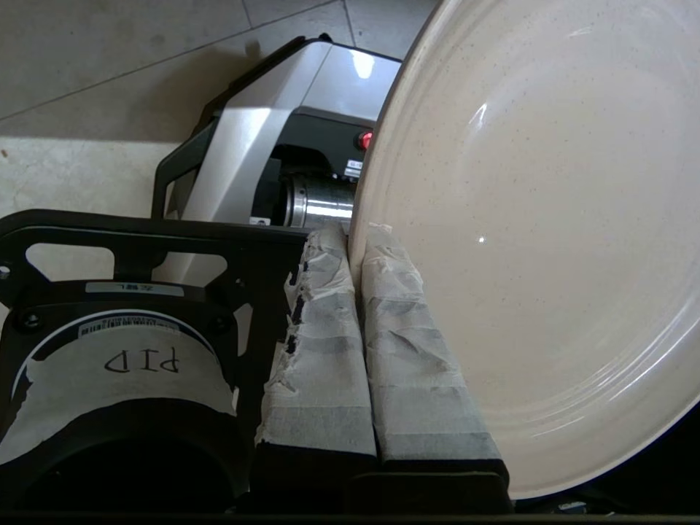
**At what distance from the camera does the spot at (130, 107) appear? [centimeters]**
80.1 centimeters from the camera.

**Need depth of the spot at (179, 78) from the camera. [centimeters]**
Looks like 81.7 centimeters.

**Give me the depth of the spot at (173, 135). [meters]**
Around 0.847 meters.

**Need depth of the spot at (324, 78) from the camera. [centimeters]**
Roughly 66.8 centimeters from the viewpoint.

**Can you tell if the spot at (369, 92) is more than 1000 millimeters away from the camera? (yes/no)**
No.

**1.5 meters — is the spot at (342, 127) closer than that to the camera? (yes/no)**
Yes.

